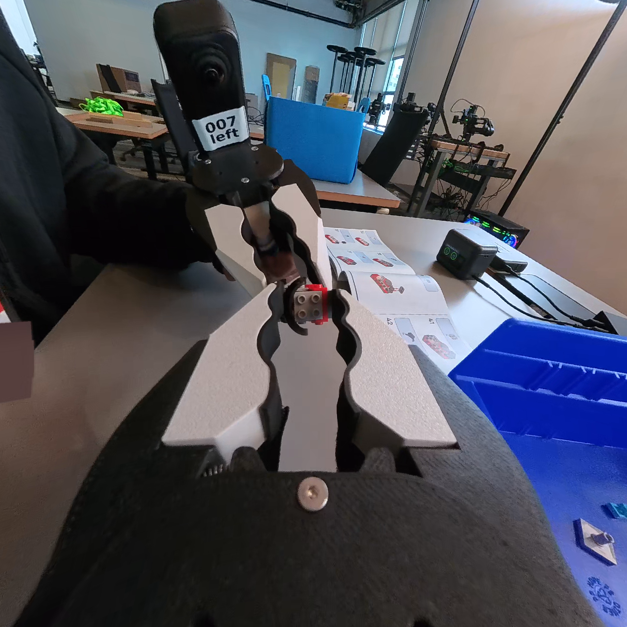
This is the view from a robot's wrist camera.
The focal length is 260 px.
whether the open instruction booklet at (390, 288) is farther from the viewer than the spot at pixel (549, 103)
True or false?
false
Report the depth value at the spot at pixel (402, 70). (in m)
4.6
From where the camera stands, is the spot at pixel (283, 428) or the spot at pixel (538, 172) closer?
spot at pixel (283, 428)
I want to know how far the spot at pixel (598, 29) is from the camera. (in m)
2.1
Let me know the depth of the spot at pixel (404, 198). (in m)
4.1
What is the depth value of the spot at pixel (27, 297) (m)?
0.2
